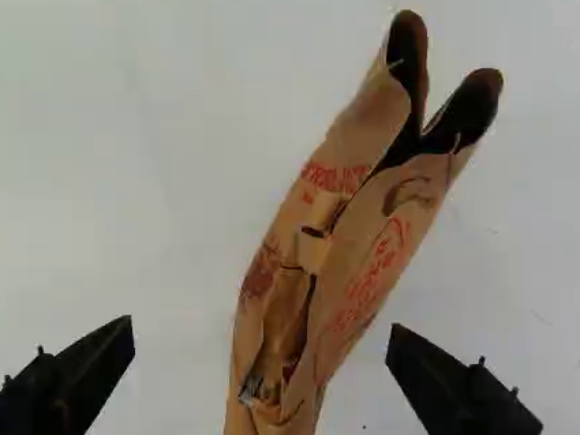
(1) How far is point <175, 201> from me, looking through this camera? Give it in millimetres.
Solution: About 508 millimetres from the camera.
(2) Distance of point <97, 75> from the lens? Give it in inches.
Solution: Roughly 20 inches.
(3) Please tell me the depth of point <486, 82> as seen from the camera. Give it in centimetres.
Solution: Around 17 centimetres.
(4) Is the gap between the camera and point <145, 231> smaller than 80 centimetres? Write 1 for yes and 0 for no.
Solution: 1
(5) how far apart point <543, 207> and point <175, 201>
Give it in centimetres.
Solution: Close to 53 centimetres.
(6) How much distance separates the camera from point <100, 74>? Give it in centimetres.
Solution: Point <100, 74> sits about 50 centimetres away.
